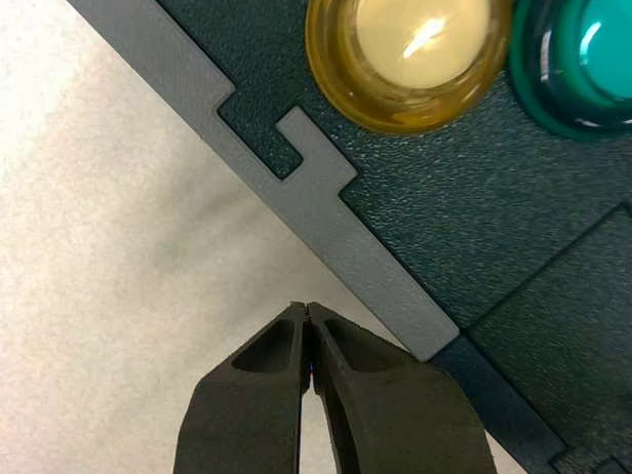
Question: Which sits further from the lens, the spot at (226, 266) or the teal button at (623, 51)? Reply in plain English.
Answer: As for the teal button at (623, 51) and the spot at (226, 266), the farther away is the spot at (226, 266).

Question: Does the yellow button at (406, 51) lie farther from the camera than the spot at (51, 332)?
Answer: Nope

Question: Please compare the spot at (616, 284) and the spot at (222, 431) and say which is nearer to the camera. Reply in plain English.
Answer: Comparing the spot at (616, 284) with the spot at (222, 431), the nearer to the camera is the spot at (222, 431).

Question: Along the viewing direction, how far away is the spot at (516, 151)? Reply in plain English.
Answer: From the viewpoint of this photo, the spot at (516, 151) is 8.1 centimetres away.

Question: What's the distance to the spot at (47, 464) from the camera position? Reply in plain English.
Answer: The camera sees the spot at (47, 464) at a depth of 18.0 centimetres.

Question: is the spot at (470, 52) closer than 3 centimetres to the camera
Answer: Nope

